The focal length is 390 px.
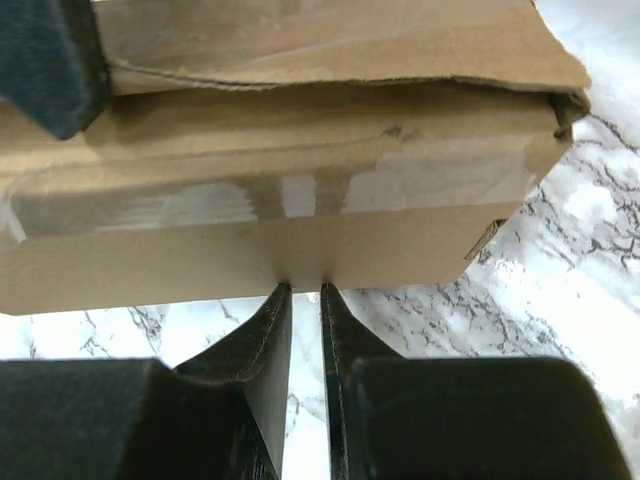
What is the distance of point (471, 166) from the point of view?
80 mm

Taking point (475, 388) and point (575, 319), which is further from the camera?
point (575, 319)

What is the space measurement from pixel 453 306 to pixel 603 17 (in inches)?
5.27

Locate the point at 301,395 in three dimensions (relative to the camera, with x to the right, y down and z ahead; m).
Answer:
(-0.011, 0.076, 0.195)

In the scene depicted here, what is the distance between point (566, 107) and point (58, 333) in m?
0.282

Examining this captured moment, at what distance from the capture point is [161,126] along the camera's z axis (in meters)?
0.076

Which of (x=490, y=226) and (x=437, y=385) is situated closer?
(x=437, y=385)

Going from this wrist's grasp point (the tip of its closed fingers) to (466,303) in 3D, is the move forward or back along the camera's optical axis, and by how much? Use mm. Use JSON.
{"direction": "forward", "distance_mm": 24}

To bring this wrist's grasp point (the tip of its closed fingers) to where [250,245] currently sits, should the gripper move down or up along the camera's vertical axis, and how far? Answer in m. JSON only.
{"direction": "up", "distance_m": 0.019}

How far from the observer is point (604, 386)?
0.158m

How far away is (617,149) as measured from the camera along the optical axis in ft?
0.515

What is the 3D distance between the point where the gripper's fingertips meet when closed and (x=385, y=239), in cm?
4.8

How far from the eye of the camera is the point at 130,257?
109mm

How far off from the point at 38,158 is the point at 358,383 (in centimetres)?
7.8

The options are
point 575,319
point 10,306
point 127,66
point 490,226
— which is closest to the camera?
point 127,66

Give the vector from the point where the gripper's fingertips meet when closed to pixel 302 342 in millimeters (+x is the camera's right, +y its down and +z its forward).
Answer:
(-4, 30, 46)

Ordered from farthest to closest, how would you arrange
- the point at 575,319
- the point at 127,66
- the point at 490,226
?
the point at 575,319, the point at 490,226, the point at 127,66

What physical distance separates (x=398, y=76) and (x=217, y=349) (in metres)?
0.067

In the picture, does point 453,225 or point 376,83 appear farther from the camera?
point 453,225

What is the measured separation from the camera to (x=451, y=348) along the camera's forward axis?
17.5 cm

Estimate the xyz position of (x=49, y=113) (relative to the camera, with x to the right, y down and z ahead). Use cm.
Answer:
(-4.4, -2.1, 6.2)

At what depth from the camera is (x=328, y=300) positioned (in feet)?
0.413

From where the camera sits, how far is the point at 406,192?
0.088 m

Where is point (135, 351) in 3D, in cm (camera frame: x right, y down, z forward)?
(-10.8, 6.3, 22.5)

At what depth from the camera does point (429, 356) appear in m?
0.184

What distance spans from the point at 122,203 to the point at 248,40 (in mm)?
42

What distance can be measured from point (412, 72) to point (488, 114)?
0.73 inches
